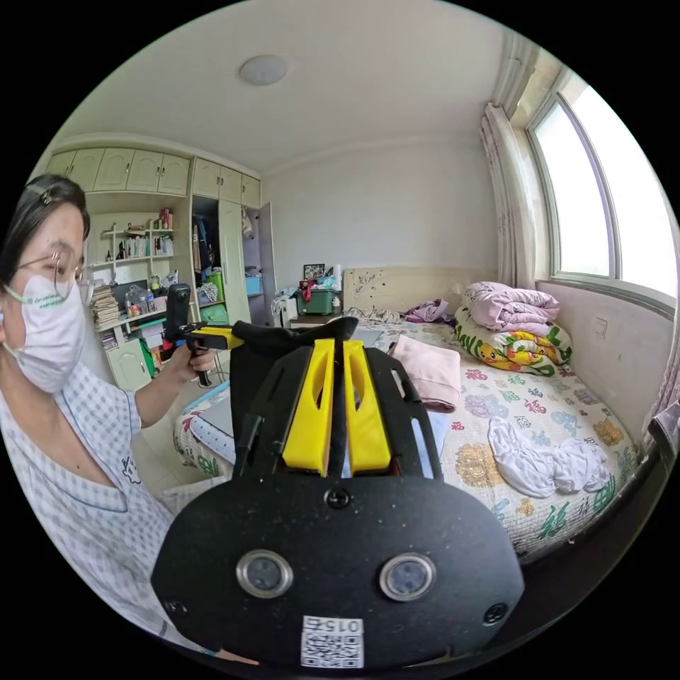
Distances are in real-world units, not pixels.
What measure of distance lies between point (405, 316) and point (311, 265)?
1.44 metres

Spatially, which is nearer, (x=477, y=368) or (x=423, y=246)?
(x=477, y=368)

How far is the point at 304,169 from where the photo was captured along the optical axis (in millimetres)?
2206

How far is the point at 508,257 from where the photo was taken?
1.42 metres

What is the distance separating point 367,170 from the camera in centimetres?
198.4

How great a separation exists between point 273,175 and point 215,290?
2.02m

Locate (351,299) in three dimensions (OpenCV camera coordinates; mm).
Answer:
(170, -581, 2506)

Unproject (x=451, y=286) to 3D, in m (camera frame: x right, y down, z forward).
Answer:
(1.346, -0.703, 2.111)

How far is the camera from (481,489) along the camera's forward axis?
1.093 feet

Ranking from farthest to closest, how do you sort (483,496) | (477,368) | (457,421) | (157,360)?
(157,360), (477,368), (457,421), (483,496)

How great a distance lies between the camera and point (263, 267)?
2859 mm

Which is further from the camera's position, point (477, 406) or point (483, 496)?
point (477, 406)

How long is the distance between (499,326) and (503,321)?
39 millimetres

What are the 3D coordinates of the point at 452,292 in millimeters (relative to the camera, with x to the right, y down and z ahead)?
(1365, -637, 2120)

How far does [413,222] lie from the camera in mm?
2045

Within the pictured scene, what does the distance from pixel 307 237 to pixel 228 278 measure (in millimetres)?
1195

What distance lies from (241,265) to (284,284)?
690 mm

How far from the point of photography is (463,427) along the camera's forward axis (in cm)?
55.8

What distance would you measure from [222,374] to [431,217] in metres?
3.07

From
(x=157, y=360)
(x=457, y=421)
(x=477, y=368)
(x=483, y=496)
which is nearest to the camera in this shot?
(x=483, y=496)

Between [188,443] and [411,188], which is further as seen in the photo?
[411,188]

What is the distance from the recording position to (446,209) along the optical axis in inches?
73.18

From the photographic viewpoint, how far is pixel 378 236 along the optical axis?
223.1cm
